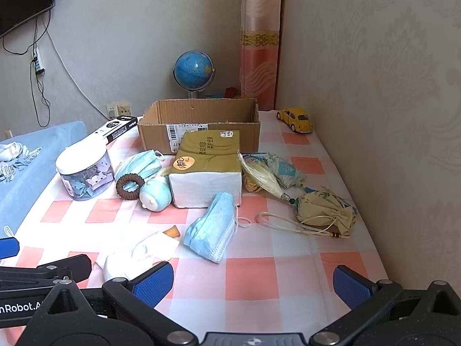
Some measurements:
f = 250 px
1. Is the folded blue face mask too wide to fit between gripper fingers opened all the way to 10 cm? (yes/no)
no
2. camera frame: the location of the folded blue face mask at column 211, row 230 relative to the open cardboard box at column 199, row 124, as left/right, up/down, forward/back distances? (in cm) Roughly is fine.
5 cm right, 17 cm down, 13 cm back
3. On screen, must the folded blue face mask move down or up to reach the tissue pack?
up
